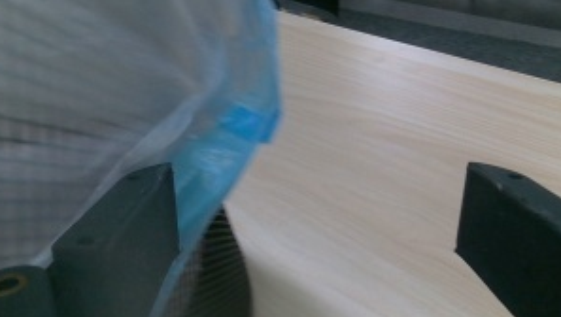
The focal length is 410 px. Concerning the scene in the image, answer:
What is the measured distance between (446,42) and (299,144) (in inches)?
50.16

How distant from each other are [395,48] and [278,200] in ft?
0.641

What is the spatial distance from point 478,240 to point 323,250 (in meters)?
0.173

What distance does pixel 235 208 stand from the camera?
28.9 centimetres

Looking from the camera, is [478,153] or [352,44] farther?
[352,44]

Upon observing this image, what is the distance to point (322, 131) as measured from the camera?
32.5 centimetres

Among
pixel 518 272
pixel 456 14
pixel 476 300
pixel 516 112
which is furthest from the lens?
pixel 456 14

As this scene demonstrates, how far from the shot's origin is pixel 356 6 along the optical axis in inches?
64.88

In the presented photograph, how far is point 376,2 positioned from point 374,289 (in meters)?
1.608

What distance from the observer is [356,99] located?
1.125ft

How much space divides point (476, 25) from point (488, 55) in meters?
0.175

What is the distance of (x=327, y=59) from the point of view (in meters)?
0.388

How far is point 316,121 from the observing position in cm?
33.3

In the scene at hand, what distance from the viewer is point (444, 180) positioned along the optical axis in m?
0.274

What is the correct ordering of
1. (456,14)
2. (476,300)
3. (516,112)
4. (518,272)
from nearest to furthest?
(518,272)
(476,300)
(516,112)
(456,14)

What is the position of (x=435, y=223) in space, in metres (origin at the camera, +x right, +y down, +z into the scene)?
(0.096, 0.041, 0.254)

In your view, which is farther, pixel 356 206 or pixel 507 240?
pixel 356 206

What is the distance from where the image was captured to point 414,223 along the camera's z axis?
0.841 ft

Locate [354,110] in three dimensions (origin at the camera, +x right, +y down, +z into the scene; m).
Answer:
(0.060, -0.039, 0.334)

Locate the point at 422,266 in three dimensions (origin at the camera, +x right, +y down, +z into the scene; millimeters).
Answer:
(82, 63, 237)

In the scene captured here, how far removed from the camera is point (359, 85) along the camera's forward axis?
1.158 ft

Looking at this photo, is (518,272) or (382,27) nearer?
(518,272)
